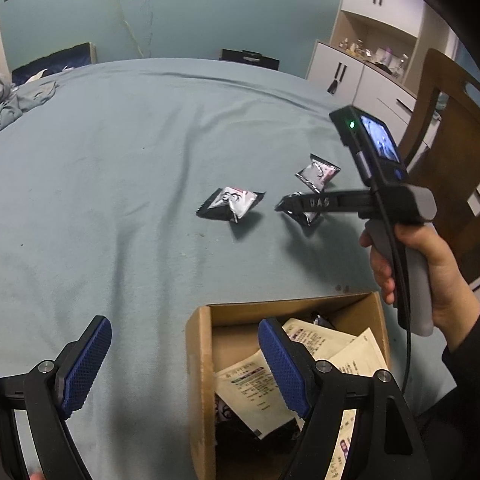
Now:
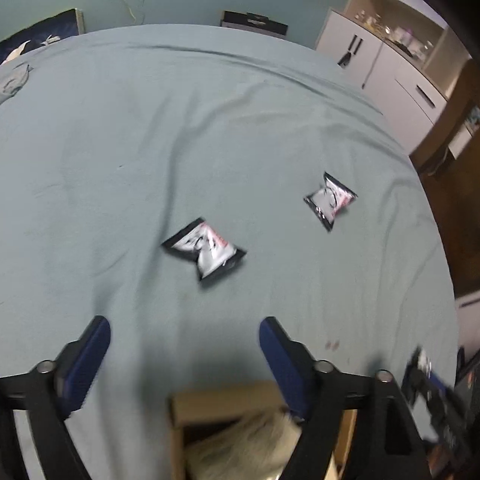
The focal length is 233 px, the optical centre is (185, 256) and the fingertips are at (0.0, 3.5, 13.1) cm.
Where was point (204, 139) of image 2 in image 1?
[209, 135]
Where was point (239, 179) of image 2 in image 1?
[239, 160]
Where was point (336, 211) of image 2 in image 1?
[324, 180]
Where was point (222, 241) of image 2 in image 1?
[242, 191]
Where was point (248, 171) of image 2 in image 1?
[246, 155]
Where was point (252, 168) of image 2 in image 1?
[250, 154]
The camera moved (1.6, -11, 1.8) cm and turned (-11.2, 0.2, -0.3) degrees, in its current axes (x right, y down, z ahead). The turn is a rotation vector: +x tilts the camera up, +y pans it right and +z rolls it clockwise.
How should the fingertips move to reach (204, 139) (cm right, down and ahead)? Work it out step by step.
In image 1: (209, 135)
Lens distortion: too large to triangulate
Depth ≈ 29.2 cm
Right of the camera ≈ 2.6 cm
Down from the camera ≈ -16.1 cm
From the fingertips = (right, down, depth) − fingertips = (2.6, -16.1, 29.2) − (0.0, 3.5, 13.1) = (2.6, -19.6, 16.1) cm
Between the fingers? no
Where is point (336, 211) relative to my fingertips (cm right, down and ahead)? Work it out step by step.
In image 1: (324, 180)
Lens distortion: too large to triangulate
Depth ≈ 25.0 cm
Right of the camera ≈ 19.5 cm
Down from the camera ≈ -5.7 cm
From the fingertips = (right, down, depth) − fingertips = (19.5, -5.7, 25.0) − (0.0, 3.5, 13.1) = (19.5, -9.2, 11.9) cm
Between the fingers? no
